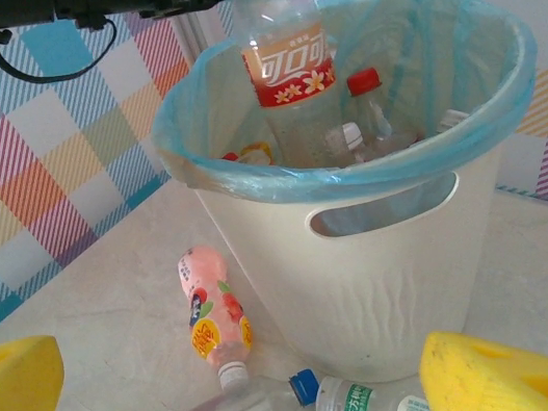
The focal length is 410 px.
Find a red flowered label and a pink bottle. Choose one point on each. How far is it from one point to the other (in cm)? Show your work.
Red flowered label: pixel (290, 70), depth ≈ 29.0 cm
Pink bottle: pixel (220, 329), depth ≈ 44.6 cm
Difference across the image ≈ 23.9 cm
Depth difference = 44.6 - 29.0 = 15.6 cm
Total distance = sqrt(difference across the image^2 + depth difference^2) = sqrt(23.9^2 + 15.6^2) = 28.5 cm
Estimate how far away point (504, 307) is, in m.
0.431
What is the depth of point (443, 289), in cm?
31.7
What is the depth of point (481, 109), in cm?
22.1
